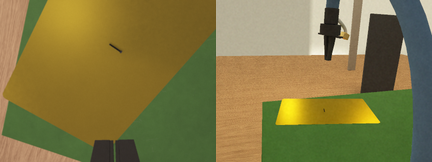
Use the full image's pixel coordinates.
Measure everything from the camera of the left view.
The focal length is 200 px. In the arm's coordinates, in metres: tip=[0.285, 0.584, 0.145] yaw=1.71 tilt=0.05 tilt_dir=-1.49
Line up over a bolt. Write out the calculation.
Bolt: at (115, 48)
Where the gripper would land: (118, 47)
Offset right in the image ≈ -0.004 m
Offset up in the image ≈ 0.000 m
Image right, in the arm's axes = (cos(yaw), sin(yaw)) = (cos(1.71), sin(1.71)) = (-0.139, 0.990)
Image up, in the arm's axes = (-sin(yaw), cos(yaw)) = (-0.990, -0.139)
Move = offset right · image right + offset up · image up = -0.004 · (-0.139, 0.990) + 0.000 · (-0.990, -0.139) = (0.001, -0.004) m
Target = tip + move = (0.285, 0.584) + (0.001, -0.004) = (0.286, 0.580) m
Length of the move = √(0.001² + (-0.004)²) = 0.004 m
Lined up before the move (within 0.02 m)? 0.004 < 0.02, so yes
